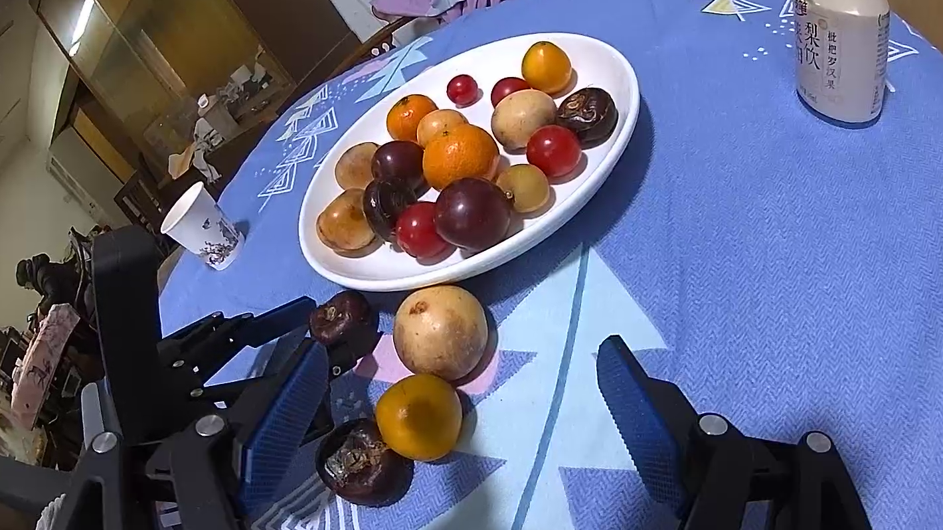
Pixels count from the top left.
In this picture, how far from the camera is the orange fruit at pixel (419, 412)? The depth is 6 inches.
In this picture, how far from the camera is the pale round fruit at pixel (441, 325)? The depth is 7 inches.
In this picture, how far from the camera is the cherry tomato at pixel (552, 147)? The depth is 9 inches.
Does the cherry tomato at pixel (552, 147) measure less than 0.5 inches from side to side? no
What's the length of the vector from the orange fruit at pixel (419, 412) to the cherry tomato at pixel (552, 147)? Approximately 6 inches.
